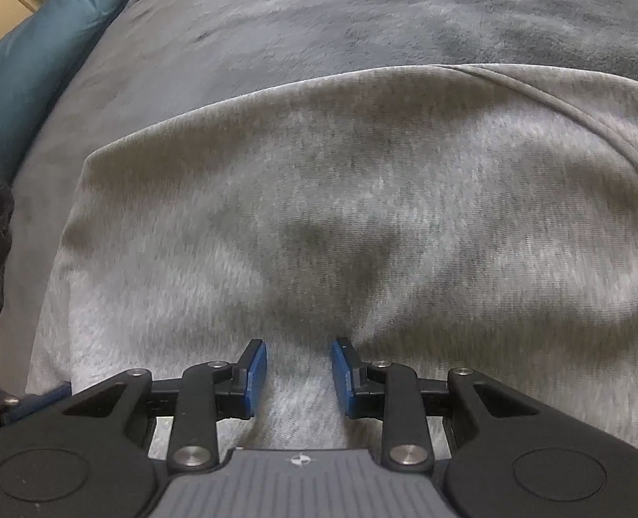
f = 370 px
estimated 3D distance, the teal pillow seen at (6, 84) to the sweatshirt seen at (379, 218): 697 mm
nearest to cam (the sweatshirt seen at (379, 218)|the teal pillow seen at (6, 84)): The sweatshirt
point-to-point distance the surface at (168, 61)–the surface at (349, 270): 348 mm
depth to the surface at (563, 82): 133 mm
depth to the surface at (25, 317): 305 mm
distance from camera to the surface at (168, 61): 350 mm
